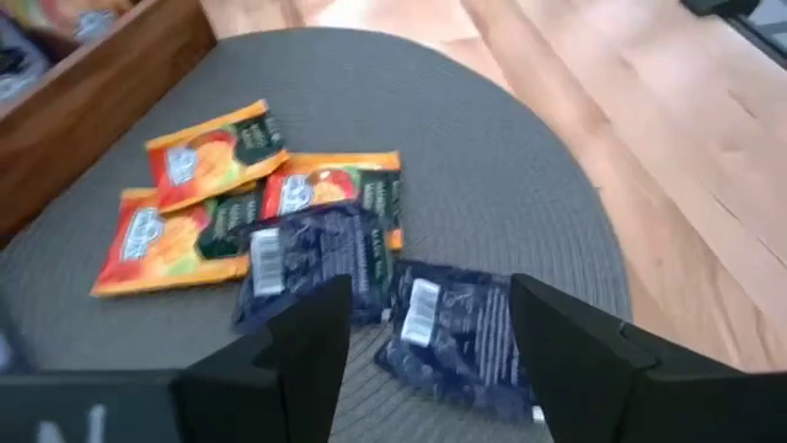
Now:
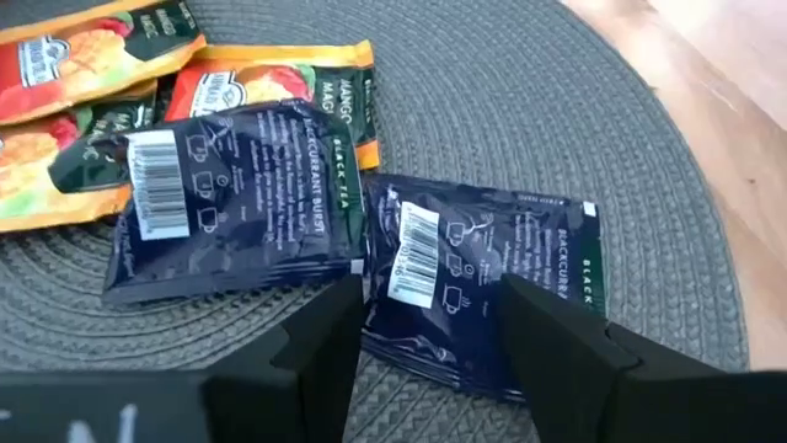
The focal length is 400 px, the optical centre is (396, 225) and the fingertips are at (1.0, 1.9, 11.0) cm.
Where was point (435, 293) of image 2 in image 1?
[431, 335]
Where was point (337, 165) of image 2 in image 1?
[374, 248]
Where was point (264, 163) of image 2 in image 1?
[328, 247]
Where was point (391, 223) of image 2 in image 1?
[406, 293]
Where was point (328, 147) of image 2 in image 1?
[369, 235]
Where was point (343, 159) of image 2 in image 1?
[378, 244]
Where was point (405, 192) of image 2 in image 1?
[418, 271]
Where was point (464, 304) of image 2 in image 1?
[451, 342]
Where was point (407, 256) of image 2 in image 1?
[415, 312]
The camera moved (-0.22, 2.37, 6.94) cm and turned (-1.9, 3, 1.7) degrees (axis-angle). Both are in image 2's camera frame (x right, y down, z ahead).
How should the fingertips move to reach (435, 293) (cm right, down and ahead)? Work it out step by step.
Match in image 1: (431, 335)
Lens distortion: small
Without the rotation = (431, 335) rotated by (1.9, -3, -1.7) degrees = (413, 320)
Shift in y = 320 - 293 = 27 px
Pixels from centre = 320 - 225 = 95 px
Depth = (focal length · move down - pixels from centre · move ahead) / shift = (400 · 2.37 - 95 · 6.94) / 27 = (948 - 659.3) / 27 = 288.7 / 27 = 10.7 cm
Right of the camera = (x - centre x) · depth / focal length = (435 - 396) · 10.7 / 400 = 1.0 cm
Down from the camera = (y - centre y) · depth / focal length = (293 - 225) · 10.7 / 400 = 1.8 cm
From the fingertips = (right, down, depth) - fingertips = (1.0, 1.8, 10.7) - (1.0, 1.9, 11.0) = (0.0, -0.1, -0.3) cm
Between the fingers? yes
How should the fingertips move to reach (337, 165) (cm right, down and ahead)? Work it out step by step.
Match in image 1: (374, 248)
Lens distortion: small
Without the rotation = (374, 248) rotated by (1.9, -3, -1.7) degrees = (353, 236)
Shift in y = 236 - 165 = 71 px
Pixels from centre = 236 - 225 = 11 px
Depth = (focal length · move down - pixels from centre · move ahead) / shift = (400 · 2.37 - 11 · 6.94) / 71 = (948 - 76.34) / 71 = 871.66 / 71 = 12.3 cm
Right of the camera = (x - centre x) · depth / focal length = (337 - 396) · 12.3 / 400 = -1.8 cm
Down from the camera = (y - centre y) · depth / focal length = (165 - 225) · 12.3 / 400 = -1.8 cm
From the fingertips = (right, down, depth) - fingertips = (-1.8, -1.8, 12.3) - (1.0, 1.9, 11.0) = (-2.8, -3.7, 1.3) cm
Between the fingers? no
